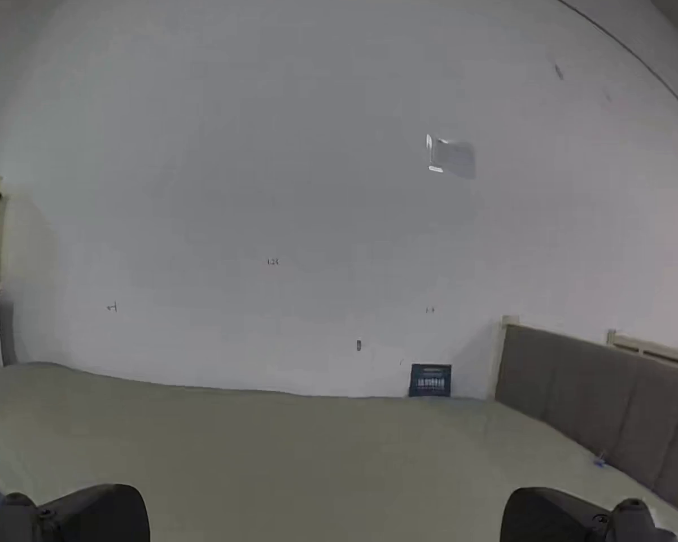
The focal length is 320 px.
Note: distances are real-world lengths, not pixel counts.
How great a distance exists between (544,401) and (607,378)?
10.34 inches

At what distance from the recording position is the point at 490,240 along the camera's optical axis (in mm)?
1244

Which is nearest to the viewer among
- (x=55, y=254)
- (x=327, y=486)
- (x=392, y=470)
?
(x=327, y=486)

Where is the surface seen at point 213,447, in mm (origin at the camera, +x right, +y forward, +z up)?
(-285, 602, -384)

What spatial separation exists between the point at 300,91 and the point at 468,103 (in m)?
0.725

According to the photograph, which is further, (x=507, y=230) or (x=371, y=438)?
(x=507, y=230)

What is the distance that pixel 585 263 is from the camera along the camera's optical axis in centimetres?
131.2

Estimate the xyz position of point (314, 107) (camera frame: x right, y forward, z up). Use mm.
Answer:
(-90, 1182, 652)

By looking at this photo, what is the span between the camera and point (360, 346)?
114.9 centimetres

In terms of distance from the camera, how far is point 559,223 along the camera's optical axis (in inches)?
51.16

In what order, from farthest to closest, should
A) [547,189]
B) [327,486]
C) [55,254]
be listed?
[547,189] → [55,254] → [327,486]

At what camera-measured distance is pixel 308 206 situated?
1.157m

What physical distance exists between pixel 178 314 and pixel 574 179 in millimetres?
1906

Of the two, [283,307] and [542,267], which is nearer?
[283,307]

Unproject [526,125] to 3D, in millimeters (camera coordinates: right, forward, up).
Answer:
(891, 1310, 743)

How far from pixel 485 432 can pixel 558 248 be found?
3.239ft

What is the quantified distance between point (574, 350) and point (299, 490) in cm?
84.0

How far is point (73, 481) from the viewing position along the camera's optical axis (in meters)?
0.350

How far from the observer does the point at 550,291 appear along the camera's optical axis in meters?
1.274

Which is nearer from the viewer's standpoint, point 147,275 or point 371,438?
point 371,438

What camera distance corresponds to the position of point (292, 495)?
0.466 metres

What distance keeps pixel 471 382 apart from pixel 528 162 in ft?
3.386

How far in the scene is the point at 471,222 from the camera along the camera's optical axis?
1236 millimetres
